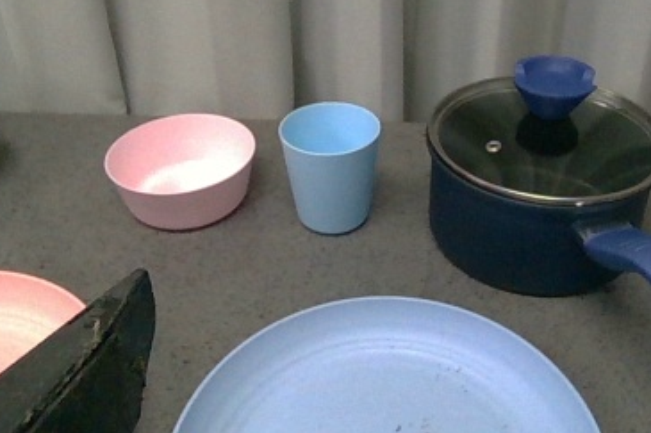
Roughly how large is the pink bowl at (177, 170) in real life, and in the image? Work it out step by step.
Actual size ≈ 11.4 cm
Edge pixels: (106, 171), (248, 171)
Size in the image = 248 − 106 = 142 px
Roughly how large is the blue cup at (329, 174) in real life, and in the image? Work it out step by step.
Actual size ≈ 10.6 cm
Edge pixels: (329, 102), (329, 234)
Size in the image = 234 − 102 = 132 px
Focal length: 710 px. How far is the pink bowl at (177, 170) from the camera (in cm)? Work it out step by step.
Distance = focal length × actual size ÷ size in the image = 710 × 11.4 ÷ 142 = 57.0 cm
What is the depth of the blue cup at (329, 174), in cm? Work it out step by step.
Distance = focal length × actual size ÷ size in the image = 710 × 10.6 ÷ 132 = 57.0 cm
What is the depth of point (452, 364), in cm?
43.9
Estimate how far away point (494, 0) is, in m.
0.680
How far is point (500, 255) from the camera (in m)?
0.489
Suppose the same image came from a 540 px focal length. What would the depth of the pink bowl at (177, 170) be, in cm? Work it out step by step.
Distance = focal length × actual size ÷ size in the image = 540 × 11.4 ÷ 142 = 43.4 cm
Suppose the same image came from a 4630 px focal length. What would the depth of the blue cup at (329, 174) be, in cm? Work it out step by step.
Distance = focal length × actual size ÷ size in the image = 4630 × 10.6 ÷ 132 = 371.8 cm
